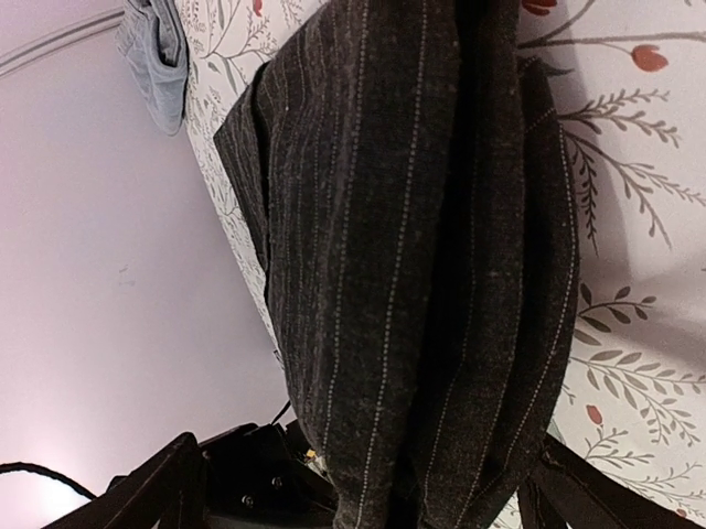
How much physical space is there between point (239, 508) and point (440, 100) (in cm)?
17.8

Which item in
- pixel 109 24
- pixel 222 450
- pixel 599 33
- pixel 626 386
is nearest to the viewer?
pixel 599 33

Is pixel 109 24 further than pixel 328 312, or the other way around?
pixel 109 24

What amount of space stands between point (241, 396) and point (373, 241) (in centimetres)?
76.5

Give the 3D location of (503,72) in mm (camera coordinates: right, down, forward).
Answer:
(30, -38, 65)

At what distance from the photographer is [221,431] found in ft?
2.349

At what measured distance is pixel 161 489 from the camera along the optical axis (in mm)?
69

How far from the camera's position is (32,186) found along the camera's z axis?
47.0cm

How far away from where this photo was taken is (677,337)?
0.073 meters

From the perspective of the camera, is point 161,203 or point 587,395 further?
point 161,203

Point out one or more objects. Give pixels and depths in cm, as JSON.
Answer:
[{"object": "shirt", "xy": [408, 277], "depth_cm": 7.0}]

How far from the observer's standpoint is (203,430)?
2.276 feet

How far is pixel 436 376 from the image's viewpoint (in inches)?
3.10

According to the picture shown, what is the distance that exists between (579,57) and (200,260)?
26.64 inches

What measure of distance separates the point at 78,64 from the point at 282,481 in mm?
709

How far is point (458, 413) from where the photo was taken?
0.075 metres

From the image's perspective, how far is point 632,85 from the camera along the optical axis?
0.061m

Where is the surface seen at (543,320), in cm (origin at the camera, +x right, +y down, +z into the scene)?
(3.8, 1.2, 7.0)
